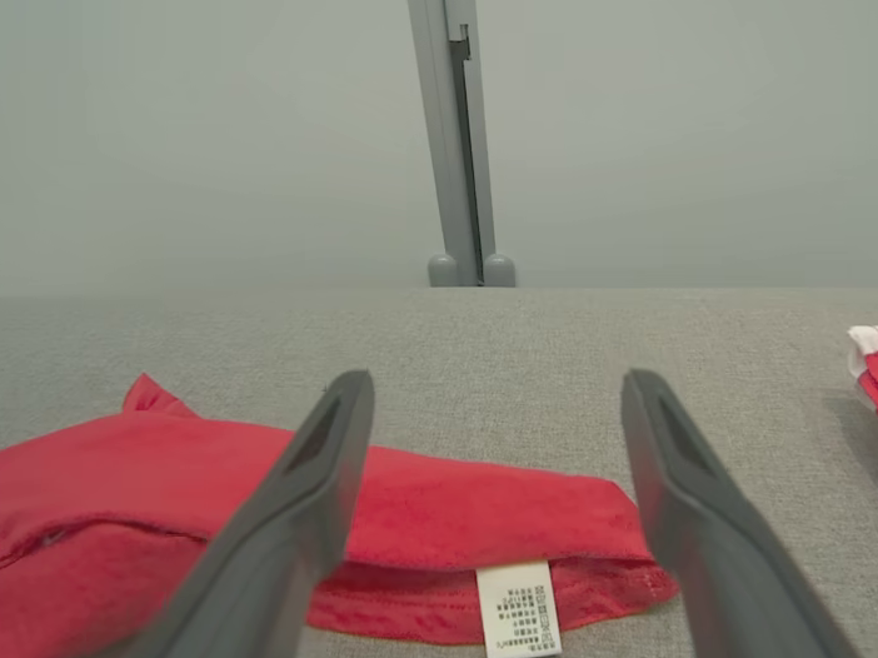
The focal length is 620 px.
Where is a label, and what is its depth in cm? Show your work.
Pixel: (518, 609)
Endpoints: (481, 618), (555, 607)
Span in pixels = sqrt((555 - 481)**2 + (618 - 607)**2) = 75 px
Physical span ~ 2.6 cm
Distance from the camera = focal length * physical span / span in pixels = 620 * 2.6 / 75 = 21.5 cm
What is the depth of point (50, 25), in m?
0.722
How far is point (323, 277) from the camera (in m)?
0.848
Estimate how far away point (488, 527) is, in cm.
21.6
